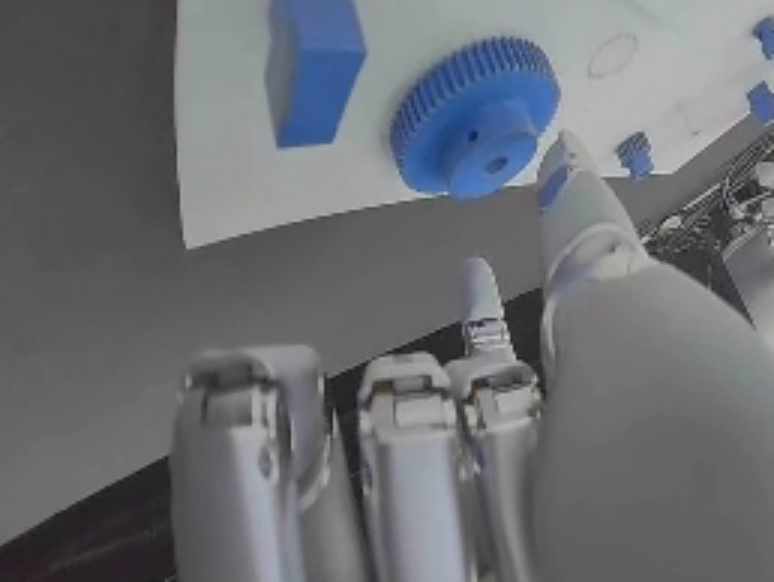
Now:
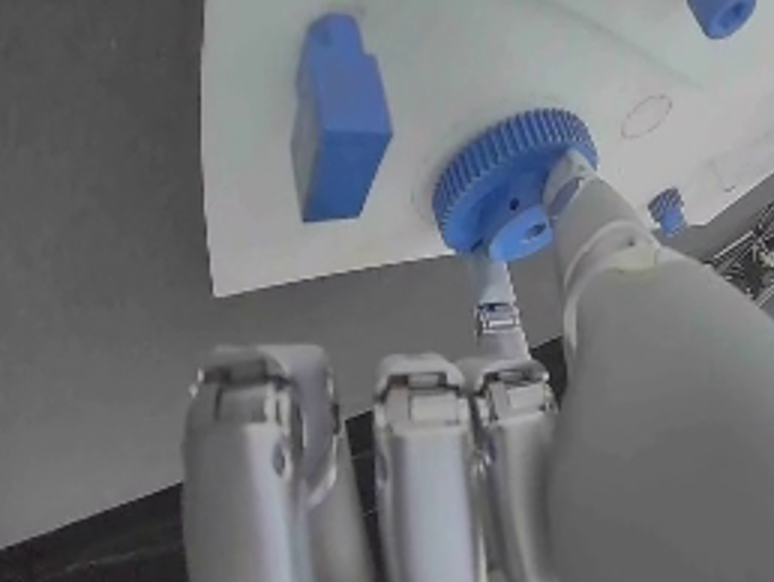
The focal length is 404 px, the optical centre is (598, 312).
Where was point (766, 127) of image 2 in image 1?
[733, 72]
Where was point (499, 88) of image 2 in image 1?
[467, 21]
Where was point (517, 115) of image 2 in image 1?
[484, 49]
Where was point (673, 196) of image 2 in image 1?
[640, 140]
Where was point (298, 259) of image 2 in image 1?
[270, 197]
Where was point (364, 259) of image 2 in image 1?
[334, 201]
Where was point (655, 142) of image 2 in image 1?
[621, 81]
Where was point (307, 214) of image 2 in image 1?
[281, 139]
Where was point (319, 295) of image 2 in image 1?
[289, 244]
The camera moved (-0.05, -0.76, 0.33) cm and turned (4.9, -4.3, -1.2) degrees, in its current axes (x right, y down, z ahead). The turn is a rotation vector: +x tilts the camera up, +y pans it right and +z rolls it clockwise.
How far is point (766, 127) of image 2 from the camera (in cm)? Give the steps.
In image 1: (733, 72)
Lens distortion: too large to triangulate
Estimated depth: about 23.0 cm
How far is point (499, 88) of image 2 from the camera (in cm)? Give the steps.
In image 1: (467, 21)
Lens distortion: too large to triangulate
Estimated depth: about 10.0 cm
